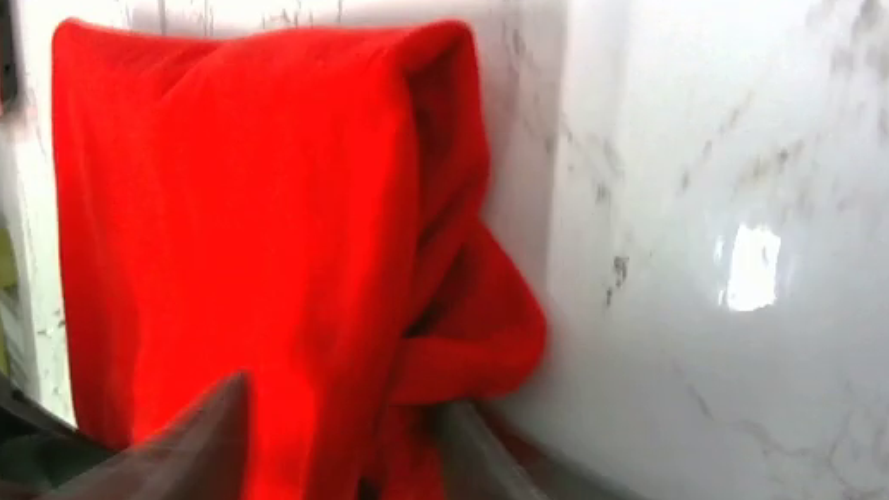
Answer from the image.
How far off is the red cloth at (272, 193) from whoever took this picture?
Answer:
Approx. 15.3cm
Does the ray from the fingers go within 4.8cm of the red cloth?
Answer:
Yes
